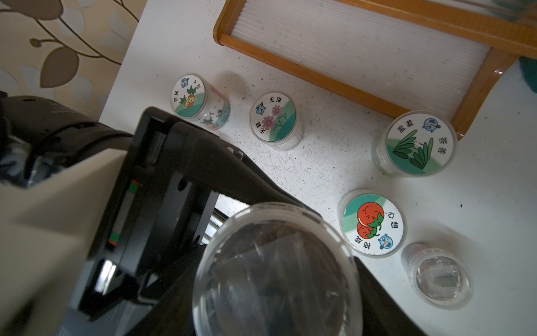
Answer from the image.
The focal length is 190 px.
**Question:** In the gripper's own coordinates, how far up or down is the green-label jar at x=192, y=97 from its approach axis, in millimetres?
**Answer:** 36 millimetres up

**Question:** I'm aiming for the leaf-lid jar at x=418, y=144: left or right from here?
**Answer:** Right

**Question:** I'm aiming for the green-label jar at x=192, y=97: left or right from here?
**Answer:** Left

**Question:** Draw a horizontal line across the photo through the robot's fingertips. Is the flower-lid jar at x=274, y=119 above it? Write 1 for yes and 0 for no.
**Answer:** 1

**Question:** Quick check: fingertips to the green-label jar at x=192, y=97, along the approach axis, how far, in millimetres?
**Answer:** 305 millimetres

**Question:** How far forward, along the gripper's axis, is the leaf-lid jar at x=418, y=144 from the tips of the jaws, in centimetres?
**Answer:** 17.1 centimetres

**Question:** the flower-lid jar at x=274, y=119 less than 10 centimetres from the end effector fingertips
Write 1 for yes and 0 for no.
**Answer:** 0

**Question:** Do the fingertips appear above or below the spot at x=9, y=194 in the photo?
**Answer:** Below

